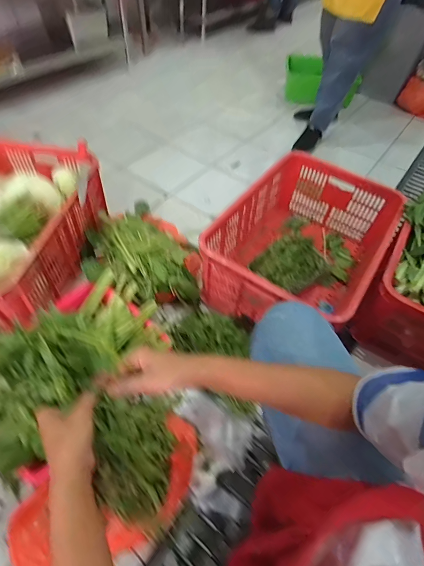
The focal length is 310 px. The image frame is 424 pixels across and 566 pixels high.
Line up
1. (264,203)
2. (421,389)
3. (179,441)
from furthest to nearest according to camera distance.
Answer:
(264,203)
(179,441)
(421,389)

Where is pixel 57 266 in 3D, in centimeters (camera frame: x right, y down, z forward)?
(-45.8, -4.8, 93.0)

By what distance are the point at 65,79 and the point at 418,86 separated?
7.021ft

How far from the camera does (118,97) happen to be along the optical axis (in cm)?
219.1

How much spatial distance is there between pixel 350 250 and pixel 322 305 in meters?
0.301

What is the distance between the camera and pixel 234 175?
1472 millimetres

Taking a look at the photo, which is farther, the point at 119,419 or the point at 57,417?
the point at 119,419

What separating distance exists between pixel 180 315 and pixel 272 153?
1.124 m

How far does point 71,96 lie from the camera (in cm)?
199.7

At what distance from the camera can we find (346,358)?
1.602ft

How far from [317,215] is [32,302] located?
1.050 m

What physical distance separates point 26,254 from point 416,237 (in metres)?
1.073

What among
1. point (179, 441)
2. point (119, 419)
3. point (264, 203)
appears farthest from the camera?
point (264, 203)

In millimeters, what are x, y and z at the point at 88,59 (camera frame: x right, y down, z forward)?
(-782, -1413, 1995)

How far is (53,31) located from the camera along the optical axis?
206.6 centimetres

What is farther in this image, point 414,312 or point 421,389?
point 414,312

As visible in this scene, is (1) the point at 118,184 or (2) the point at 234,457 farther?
(1) the point at 118,184

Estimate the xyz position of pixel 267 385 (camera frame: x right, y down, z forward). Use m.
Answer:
(0.070, 0.129, 0.397)

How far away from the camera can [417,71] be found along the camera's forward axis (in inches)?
73.54

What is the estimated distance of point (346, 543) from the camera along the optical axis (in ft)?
0.875

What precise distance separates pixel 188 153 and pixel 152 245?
0.831m

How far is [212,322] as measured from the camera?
0.816 metres

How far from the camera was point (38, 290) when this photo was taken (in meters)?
0.853
